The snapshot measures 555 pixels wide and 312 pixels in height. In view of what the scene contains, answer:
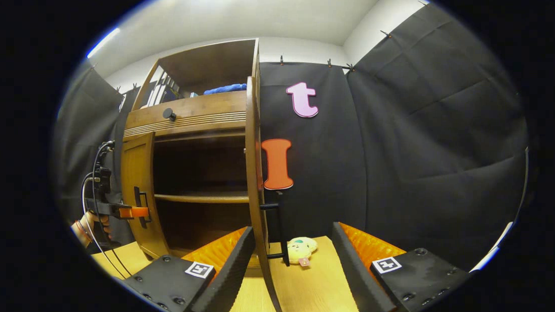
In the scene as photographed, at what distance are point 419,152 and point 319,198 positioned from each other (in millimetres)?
647

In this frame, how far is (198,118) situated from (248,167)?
402 millimetres

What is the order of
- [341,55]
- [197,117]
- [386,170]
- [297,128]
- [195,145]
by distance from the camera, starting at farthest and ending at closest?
1. [341,55]
2. [297,128]
3. [386,170]
4. [195,145]
5. [197,117]

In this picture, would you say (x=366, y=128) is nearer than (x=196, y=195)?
No

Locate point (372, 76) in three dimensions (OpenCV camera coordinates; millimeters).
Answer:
(669, -659, 884)

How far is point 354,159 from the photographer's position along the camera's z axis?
0.935 metres

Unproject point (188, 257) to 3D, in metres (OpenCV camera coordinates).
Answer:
(-0.065, 0.081, 0.079)

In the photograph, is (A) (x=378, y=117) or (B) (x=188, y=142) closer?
(B) (x=188, y=142)

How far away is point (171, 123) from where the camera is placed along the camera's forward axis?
465mm

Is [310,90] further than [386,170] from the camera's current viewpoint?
Yes

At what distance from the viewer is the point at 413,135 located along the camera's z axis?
60.6 cm

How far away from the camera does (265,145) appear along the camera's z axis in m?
0.964

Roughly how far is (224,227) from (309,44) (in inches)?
115.71

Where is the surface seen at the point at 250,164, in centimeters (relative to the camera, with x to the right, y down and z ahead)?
(-3.1, 1.2, 18.6)

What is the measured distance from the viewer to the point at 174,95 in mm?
660

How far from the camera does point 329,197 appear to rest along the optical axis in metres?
0.905

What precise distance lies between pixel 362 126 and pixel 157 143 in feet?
3.794

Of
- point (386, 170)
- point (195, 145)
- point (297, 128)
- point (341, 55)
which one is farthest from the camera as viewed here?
point (341, 55)

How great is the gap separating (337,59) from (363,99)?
1.647 meters

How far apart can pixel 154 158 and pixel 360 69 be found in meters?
1.566

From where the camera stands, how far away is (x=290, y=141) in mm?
973

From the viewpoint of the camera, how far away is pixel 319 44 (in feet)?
6.746

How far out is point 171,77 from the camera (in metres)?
0.796
